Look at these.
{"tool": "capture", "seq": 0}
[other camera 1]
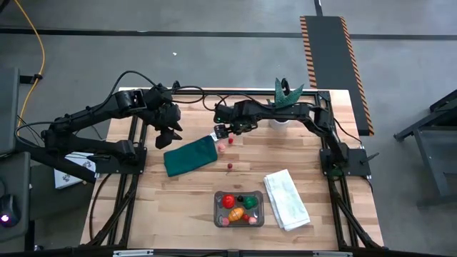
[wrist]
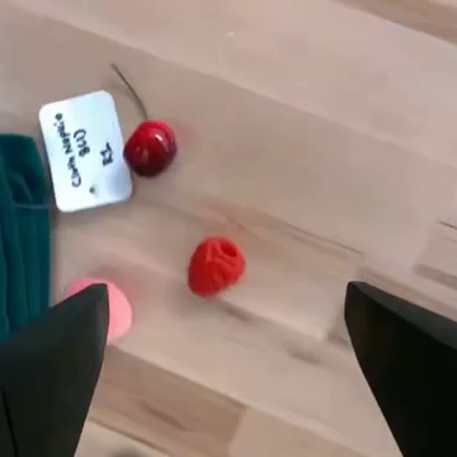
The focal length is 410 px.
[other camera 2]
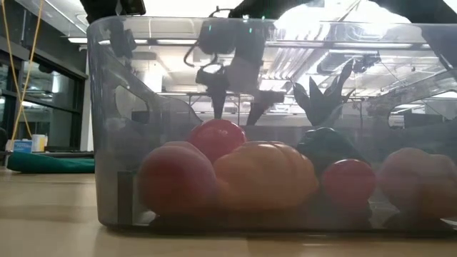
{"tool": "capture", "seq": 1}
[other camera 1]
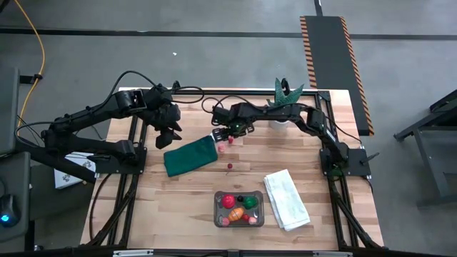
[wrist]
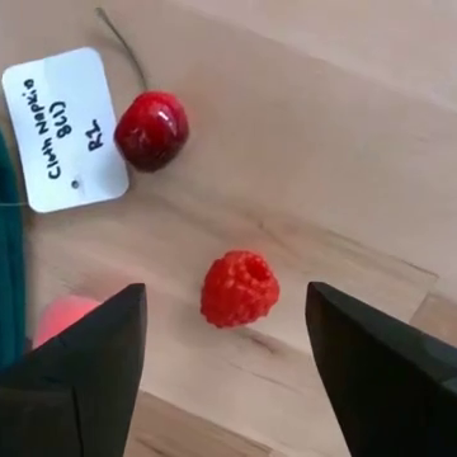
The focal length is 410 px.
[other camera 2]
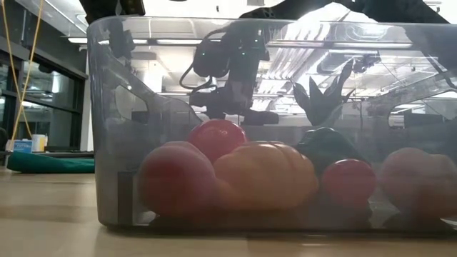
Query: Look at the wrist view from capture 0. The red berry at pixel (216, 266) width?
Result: 2.4 cm
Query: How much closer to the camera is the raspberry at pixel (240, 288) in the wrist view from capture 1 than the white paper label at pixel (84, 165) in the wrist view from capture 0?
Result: 6.1 cm
